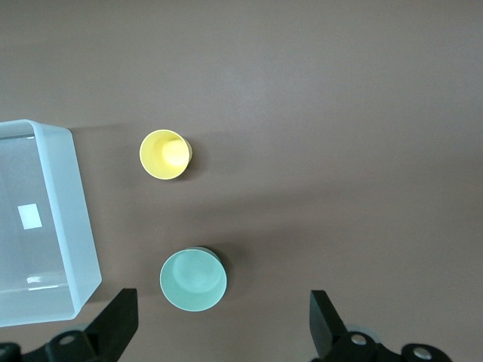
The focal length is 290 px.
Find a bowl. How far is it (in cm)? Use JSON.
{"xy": [194, 280], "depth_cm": 55.4}
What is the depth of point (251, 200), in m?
0.55
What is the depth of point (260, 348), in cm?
58.8
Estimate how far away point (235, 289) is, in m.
0.58
